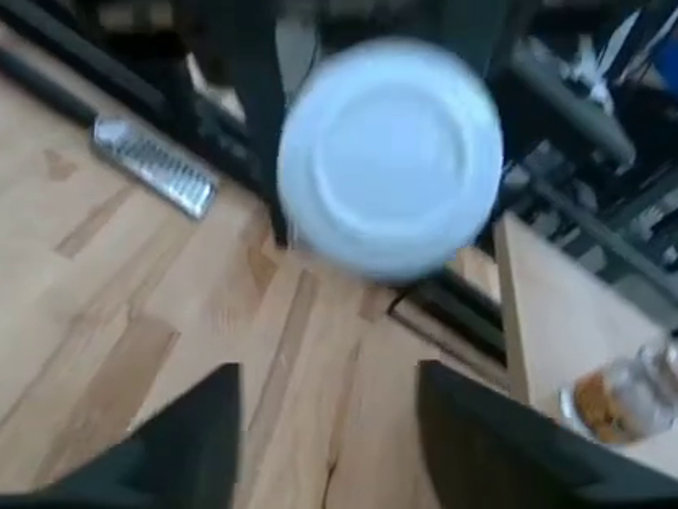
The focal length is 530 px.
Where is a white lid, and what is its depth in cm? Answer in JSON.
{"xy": [390, 144], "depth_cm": 10.4}
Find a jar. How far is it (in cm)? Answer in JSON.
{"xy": [625, 402], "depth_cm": 26.7}
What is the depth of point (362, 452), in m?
0.40
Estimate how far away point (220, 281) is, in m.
0.43
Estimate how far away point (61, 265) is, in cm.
35.7
